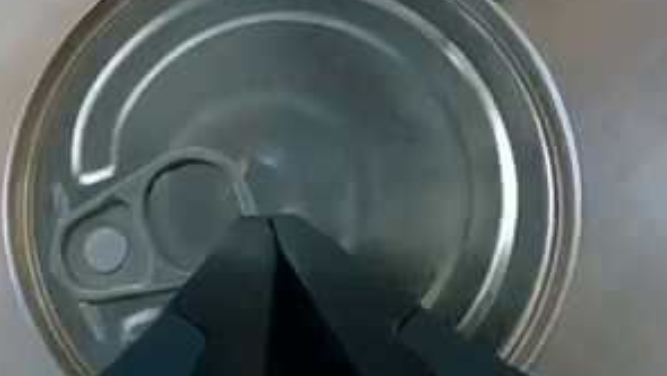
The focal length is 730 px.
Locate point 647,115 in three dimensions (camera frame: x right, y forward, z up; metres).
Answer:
(0.056, 0.142, 0.014)

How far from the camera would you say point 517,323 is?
4.25 inches

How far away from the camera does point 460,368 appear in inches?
2.60

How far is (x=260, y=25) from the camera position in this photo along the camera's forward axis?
11.1cm

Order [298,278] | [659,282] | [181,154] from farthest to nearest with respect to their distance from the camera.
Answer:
[659,282] > [181,154] > [298,278]

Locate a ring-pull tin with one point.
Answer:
(296, 147)

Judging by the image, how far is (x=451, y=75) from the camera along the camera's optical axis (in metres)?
0.112

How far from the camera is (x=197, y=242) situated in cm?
11.1

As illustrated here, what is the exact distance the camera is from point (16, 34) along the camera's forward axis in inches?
5.76

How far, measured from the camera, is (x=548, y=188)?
0.358 feet

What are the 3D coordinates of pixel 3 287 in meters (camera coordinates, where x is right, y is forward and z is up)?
(-0.066, 0.140, -0.020)

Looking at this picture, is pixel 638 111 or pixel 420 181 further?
pixel 638 111

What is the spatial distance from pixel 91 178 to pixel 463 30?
0.196 feet

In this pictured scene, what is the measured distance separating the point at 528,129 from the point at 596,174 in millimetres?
37

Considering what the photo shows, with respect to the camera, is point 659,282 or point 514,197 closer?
point 514,197

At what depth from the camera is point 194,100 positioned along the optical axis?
0.113 meters

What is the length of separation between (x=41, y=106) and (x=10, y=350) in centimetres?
5.9
